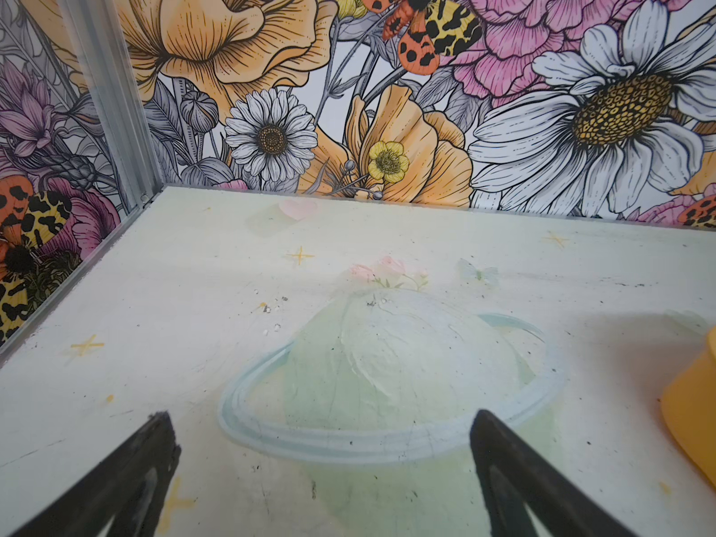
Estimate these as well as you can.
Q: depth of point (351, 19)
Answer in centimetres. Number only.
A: 35.0
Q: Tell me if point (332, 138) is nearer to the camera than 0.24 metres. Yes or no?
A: No
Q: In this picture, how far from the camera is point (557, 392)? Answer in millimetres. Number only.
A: 253
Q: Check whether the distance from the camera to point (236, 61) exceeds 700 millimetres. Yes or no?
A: No
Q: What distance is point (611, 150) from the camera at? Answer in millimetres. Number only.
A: 457
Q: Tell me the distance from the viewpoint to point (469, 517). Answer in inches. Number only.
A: 7.2
